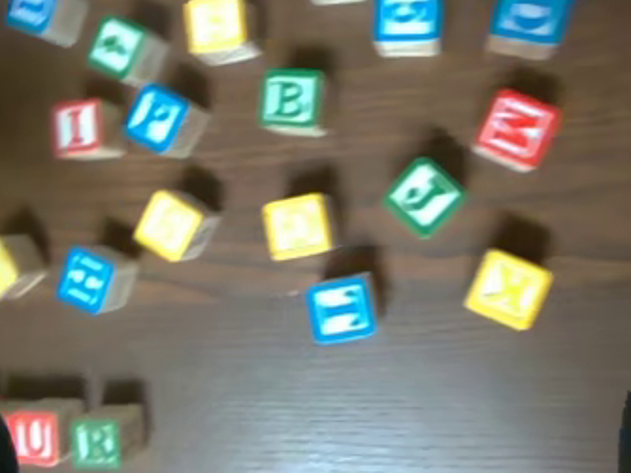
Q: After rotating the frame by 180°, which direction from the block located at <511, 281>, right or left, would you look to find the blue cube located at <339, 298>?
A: right
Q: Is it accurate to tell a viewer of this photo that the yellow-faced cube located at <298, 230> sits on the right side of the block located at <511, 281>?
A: no
